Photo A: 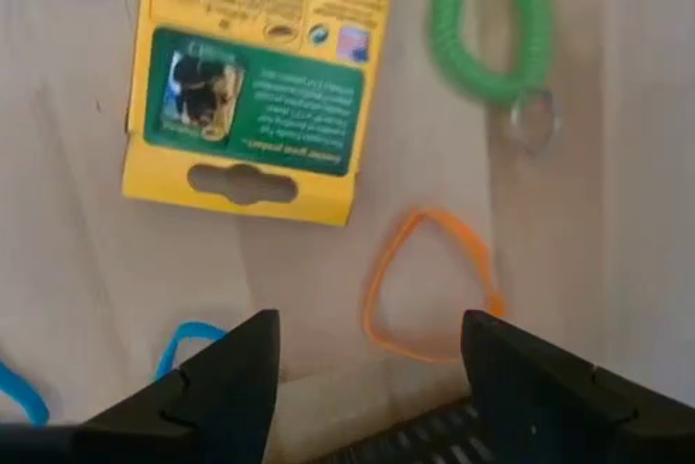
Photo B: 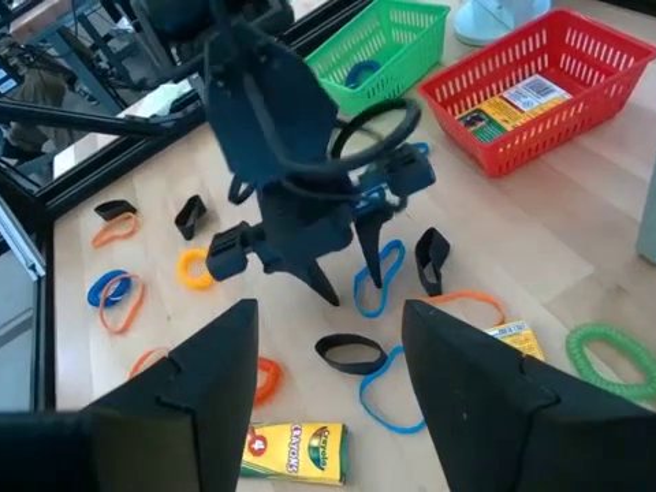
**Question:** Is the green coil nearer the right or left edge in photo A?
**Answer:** right

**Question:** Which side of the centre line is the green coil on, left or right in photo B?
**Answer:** right

